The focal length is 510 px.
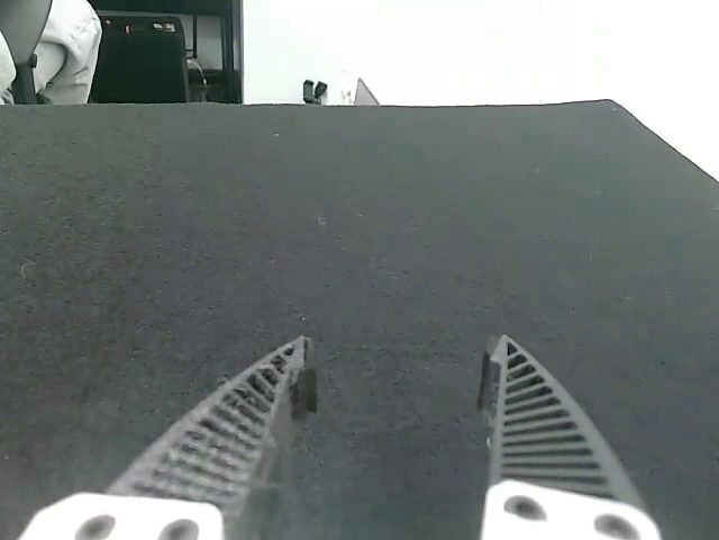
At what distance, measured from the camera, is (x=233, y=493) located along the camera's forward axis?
0.270ft

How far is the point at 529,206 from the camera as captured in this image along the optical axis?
318 millimetres

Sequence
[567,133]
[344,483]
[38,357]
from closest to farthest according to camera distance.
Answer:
[344,483] → [38,357] → [567,133]

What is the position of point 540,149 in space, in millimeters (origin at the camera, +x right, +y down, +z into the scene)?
(135, -83, 367)

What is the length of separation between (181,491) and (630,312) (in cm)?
25.0

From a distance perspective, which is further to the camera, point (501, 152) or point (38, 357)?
point (501, 152)

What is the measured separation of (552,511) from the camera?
0.081 meters

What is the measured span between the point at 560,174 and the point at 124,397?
294mm

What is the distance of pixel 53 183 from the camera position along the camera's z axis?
0.296 m

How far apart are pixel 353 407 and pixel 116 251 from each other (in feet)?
0.486

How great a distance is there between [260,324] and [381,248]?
0.082 metres

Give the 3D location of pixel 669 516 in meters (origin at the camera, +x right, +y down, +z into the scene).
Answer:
(0.121, 0.096, 0.194)

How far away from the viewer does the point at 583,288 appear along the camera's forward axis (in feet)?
0.895

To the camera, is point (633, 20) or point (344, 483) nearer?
point (344, 483)

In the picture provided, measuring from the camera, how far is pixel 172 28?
99.5 centimetres

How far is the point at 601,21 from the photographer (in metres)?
0.591

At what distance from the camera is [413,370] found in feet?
0.751

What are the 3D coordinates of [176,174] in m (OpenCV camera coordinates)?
(-0.108, -0.055, 0.311)

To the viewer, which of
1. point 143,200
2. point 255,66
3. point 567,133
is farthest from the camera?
point 255,66

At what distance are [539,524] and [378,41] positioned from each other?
0.822 metres

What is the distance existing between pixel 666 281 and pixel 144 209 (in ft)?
0.963

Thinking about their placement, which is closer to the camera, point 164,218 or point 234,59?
point 164,218

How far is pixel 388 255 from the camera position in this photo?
277 millimetres
